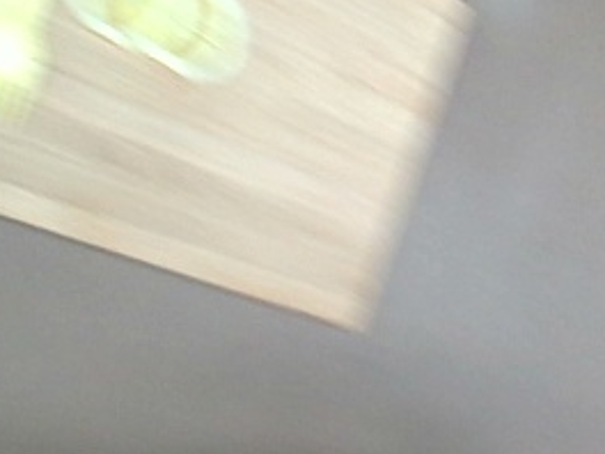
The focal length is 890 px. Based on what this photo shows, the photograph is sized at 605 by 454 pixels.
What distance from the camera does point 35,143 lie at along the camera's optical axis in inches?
20.90

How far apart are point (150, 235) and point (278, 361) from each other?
119mm

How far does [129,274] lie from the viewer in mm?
562

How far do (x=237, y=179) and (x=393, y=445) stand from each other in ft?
0.721

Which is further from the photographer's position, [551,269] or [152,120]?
[551,269]

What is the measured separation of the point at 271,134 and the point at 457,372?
0.222 meters

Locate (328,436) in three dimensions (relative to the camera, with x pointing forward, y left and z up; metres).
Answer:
(0.612, -0.019, -0.146)

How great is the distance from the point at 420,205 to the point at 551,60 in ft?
0.512

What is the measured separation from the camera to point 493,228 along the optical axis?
25.76 inches

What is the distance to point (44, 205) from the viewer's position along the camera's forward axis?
535 millimetres

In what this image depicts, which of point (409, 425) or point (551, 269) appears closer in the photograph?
point (409, 425)

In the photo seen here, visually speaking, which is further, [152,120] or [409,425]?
[409,425]

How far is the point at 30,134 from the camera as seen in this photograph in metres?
0.530

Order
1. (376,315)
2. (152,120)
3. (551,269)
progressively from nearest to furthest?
(152,120)
(376,315)
(551,269)

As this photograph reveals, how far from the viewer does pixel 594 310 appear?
693 mm

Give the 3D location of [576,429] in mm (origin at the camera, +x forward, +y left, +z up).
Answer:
(691, -223, -165)

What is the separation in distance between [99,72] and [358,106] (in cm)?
16.6

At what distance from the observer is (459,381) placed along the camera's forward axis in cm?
64.9

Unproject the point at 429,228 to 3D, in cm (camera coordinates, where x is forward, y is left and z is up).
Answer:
(63.5, -9.2, -0.1)

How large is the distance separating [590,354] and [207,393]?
31.4cm

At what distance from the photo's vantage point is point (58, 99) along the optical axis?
0.534m

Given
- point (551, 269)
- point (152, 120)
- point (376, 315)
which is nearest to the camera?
point (152, 120)

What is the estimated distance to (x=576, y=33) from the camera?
674mm
